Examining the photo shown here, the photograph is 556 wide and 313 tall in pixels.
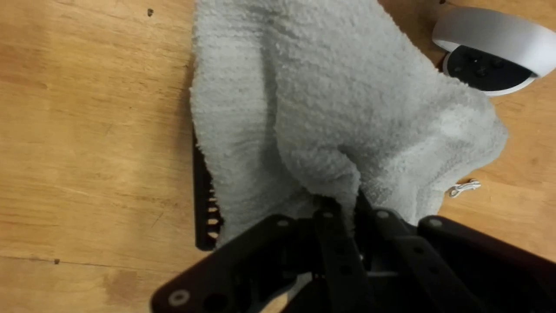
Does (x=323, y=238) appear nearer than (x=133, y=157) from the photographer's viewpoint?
Yes

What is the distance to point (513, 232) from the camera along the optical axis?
37.7 centimetres

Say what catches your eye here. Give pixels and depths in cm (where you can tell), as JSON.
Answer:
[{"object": "box", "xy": [202, 204]}, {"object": "towel", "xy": [330, 95], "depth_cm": 14.9}]

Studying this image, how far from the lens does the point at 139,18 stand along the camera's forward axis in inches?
9.78

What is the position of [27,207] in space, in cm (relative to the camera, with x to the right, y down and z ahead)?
(-21.3, 4.2, 27.0)

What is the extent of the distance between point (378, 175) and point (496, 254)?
2.78 inches

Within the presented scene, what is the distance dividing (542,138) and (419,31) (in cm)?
19.3

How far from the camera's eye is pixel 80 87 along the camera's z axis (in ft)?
0.83

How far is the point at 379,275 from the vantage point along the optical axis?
0.315ft

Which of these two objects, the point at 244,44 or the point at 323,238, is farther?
the point at 244,44

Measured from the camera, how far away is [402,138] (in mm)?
163

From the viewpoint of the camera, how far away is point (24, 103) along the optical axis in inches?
9.82

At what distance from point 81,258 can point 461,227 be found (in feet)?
1.01

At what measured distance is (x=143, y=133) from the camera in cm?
27.1

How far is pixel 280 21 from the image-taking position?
0.459ft

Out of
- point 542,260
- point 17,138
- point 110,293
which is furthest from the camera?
point 110,293

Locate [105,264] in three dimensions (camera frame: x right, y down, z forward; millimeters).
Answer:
(-160, 98, 295)

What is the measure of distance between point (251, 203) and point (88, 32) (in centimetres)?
19.7
